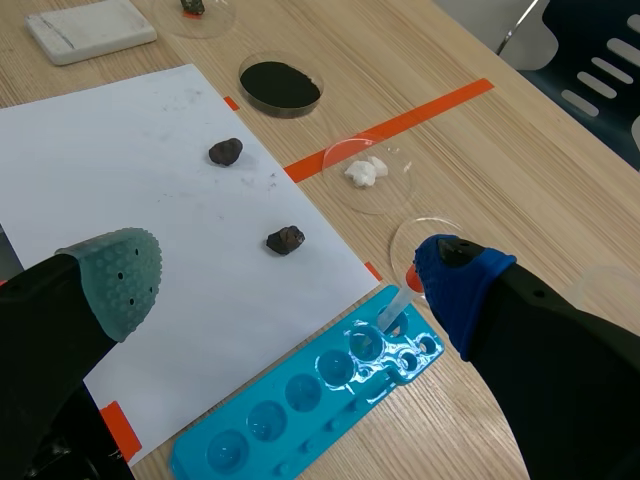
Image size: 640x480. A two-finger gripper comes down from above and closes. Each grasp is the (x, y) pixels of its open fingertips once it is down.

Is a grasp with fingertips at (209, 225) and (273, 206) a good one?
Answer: No

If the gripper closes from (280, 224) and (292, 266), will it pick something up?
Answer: Yes

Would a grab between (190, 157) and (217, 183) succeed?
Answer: No

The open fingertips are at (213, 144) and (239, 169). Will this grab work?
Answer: Yes

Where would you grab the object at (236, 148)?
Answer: [[207, 133], [246, 181]]

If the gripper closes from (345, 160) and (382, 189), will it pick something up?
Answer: Yes

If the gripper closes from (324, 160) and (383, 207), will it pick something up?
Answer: No

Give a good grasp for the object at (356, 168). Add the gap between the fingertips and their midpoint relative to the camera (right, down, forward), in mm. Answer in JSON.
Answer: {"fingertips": [[349, 201], [381, 150]], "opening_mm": 78, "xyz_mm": [38, -61, 377]}

